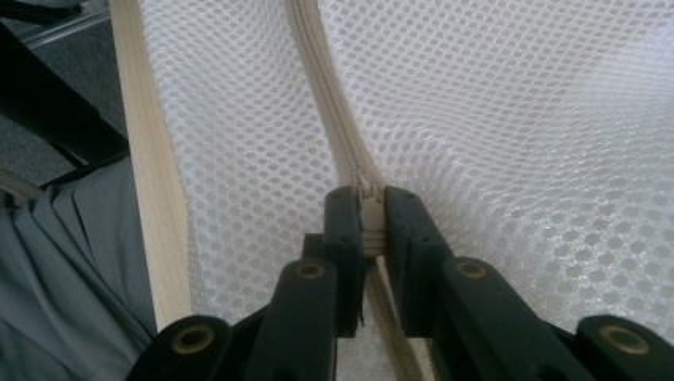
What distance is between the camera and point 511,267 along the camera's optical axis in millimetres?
91

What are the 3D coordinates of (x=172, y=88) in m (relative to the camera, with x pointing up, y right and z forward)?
(0.034, -0.054, 0.114)

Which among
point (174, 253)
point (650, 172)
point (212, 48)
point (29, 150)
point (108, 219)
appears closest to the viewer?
point (650, 172)

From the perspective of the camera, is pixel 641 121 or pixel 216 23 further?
pixel 216 23

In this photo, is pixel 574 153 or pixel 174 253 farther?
pixel 174 253

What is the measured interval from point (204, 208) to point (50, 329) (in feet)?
0.586

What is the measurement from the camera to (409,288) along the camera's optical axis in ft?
0.239

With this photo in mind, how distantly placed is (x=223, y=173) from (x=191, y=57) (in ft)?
0.159

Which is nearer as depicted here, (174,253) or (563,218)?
(563,218)

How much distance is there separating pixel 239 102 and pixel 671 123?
0.125 meters

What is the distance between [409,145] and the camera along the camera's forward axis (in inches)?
4.13

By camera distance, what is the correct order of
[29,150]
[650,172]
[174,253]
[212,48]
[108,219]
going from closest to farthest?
[650,172] < [212,48] < [174,253] < [108,219] < [29,150]

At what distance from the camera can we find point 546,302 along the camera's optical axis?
0.287ft

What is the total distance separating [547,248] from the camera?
8.9 centimetres

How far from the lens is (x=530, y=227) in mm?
91

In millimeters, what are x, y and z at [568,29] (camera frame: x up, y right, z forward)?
(59, 85, 125)

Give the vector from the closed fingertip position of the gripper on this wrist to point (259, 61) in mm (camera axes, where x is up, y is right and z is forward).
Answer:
(53, -36, 12)

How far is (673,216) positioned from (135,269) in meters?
0.251

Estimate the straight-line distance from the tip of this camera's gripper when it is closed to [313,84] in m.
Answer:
0.044

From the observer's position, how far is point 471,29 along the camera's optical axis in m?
0.131

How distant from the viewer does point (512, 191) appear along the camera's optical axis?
0.315 ft

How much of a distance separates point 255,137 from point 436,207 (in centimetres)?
5.9

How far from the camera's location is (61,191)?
25.7 centimetres

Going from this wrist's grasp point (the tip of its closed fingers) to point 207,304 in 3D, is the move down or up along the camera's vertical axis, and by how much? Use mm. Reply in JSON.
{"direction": "down", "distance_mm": 25}

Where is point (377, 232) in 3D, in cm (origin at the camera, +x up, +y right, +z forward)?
(-1.1, 1.1, 9.1)

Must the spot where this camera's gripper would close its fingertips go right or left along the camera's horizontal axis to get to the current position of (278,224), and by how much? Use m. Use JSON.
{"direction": "left", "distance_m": 0.025}

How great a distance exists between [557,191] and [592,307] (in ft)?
0.100
